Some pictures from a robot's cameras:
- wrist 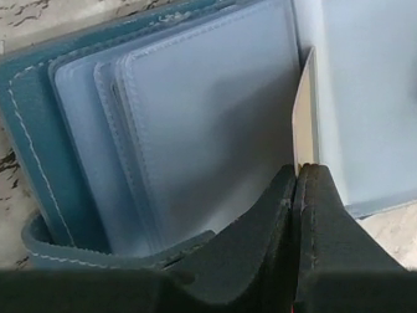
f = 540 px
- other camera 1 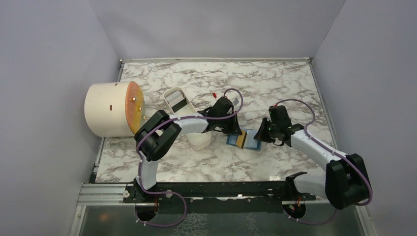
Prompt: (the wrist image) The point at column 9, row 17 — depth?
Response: ~12.9 cm

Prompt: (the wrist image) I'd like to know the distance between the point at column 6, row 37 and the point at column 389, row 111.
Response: ~12.1 cm

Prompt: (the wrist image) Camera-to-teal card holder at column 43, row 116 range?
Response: ~13.0 cm

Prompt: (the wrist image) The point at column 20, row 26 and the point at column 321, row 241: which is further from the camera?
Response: The point at column 20, row 26

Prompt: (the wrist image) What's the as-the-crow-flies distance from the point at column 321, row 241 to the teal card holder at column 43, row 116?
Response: ~7.2 cm

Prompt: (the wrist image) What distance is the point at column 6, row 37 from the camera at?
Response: ~13.0 cm

